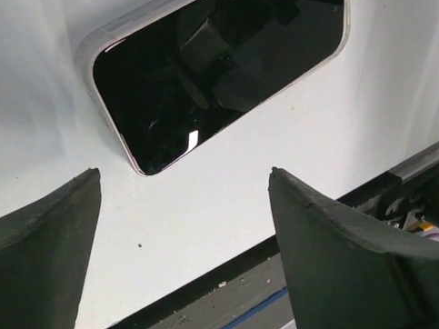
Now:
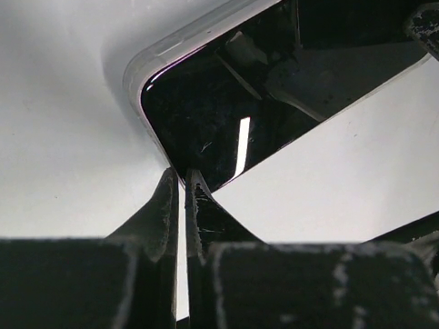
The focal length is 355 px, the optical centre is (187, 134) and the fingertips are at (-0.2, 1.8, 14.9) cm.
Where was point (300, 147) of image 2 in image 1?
[245, 122]
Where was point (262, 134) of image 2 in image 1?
[203, 114]
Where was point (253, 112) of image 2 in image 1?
[194, 92]
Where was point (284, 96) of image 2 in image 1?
[221, 82]
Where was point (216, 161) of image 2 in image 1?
[163, 139]
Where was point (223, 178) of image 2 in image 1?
[170, 157]
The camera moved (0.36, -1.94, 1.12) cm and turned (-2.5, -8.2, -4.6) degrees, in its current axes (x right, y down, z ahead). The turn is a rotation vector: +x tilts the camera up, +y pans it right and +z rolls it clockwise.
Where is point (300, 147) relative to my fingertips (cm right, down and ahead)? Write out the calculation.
Match in image 1: (245, 122)
Lens distortion: small
With the camera's turn undone = (245, 122) rotated by (2.5, 8.2, 4.6) degrees = (300, 113)
Shift in y = 113 - 147 = -34 px
Pixels from centre = 113 - 134 = -21 px
Depth = (focal length × move down - pixels from centre × move ahead) / shift = (355 × (-1.94) - (-21) × 1.12) / (-34) = (-688.7 - (-23.52)) / (-34) = -665.18 / (-34) = 19.6 cm
Right of the camera = (x - centre x) × depth / focal length = (300 - 187) × 19.6 / 355 = 6.2 cm
Down from the camera = (y - centre y) × depth / focal length = (147 - 134) × 19.6 / 355 = 0.7 cm
Offset = (right, down, depth) - fingertips = (6.2, 0.7, 19.6) - (-0.2, 1.8, 14.9) = (6.4, -1.1, 4.7) cm
Between the fingers? no
